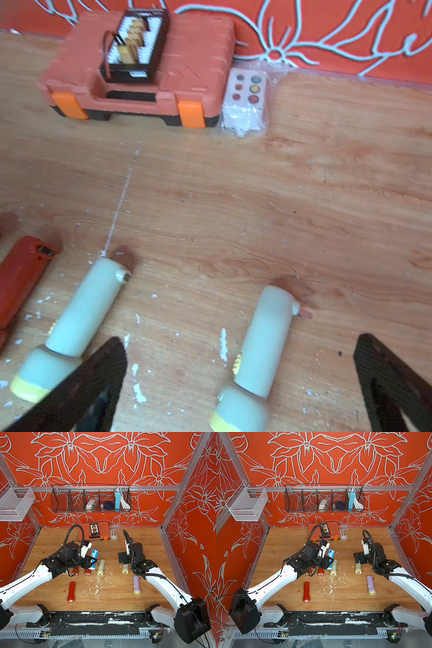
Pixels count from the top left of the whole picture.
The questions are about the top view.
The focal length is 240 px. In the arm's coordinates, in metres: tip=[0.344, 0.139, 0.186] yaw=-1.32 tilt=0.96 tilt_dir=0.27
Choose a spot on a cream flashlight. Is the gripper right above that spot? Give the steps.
Cream flashlight: at (261, 352)
Spot straight below the gripper: (245, 349)
Error right in the picture: about 0.015 m
Error up in the picture: about -0.002 m
Picture right, in the arm's axes = (cos(yaw), sin(yaw)) = (cos(-1.32), sin(-1.32)) = (0.248, -0.969)
Picture up, in the arm's axes = (-sin(yaw), cos(yaw)) = (0.969, 0.248)
Move = error right * picture right + error up * picture up = 0.015 * (0.248, -0.969) + (-0.002) * (0.969, 0.248) = (0.002, -0.015) m
Goal = tip + move = (0.344, 0.139) + (0.002, -0.015) = (0.346, 0.124) m
Distance to move = sqrt(0.002^2 + (-0.015)^2) = 0.015 m
Lined up (within 0.02 m)? 0.015 < 0.02, so yes
